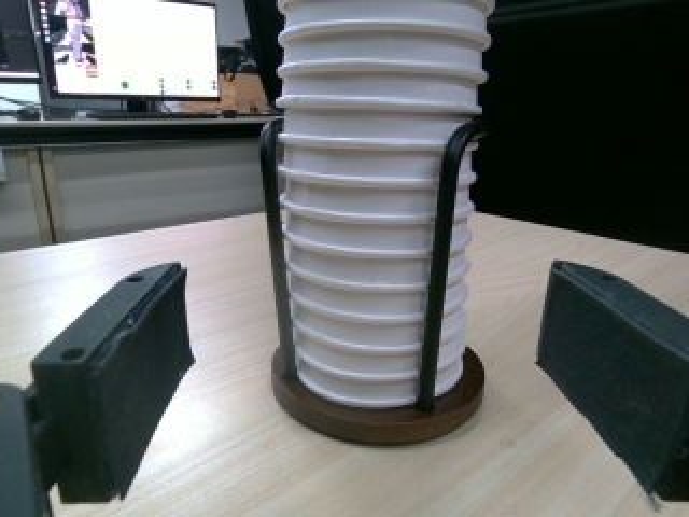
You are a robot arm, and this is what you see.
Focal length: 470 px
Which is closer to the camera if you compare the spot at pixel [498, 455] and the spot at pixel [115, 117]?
spot at pixel [498, 455]

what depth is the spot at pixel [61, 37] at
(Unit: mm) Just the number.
1487

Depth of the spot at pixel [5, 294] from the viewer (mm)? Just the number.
340

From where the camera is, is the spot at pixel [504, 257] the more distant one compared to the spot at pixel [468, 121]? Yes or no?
yes

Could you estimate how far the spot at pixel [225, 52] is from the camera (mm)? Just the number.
1953

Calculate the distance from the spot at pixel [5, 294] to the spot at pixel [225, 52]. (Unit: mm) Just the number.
1864

